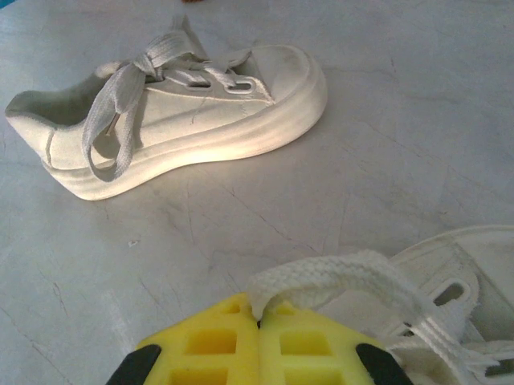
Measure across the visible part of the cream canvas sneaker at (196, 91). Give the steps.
Real span ≈ 23.0 cm
Opposite edges: (25, 140), (312, 59)
Apparent span = √((312 - 25)² + (140 - 59)²) = 298 px
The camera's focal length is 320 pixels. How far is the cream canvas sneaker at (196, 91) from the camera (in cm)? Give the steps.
Depth = focal length × real span / apparent span = 320 × 23.0 / 298 = 24.7 cm
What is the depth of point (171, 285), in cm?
23.8
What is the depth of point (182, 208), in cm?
26.7
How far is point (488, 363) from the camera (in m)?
0.14
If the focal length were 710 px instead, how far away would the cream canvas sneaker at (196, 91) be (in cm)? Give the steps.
Depth = focal length × real span / apparent span = 710 × 23.0 / 298 = 54.8 cm
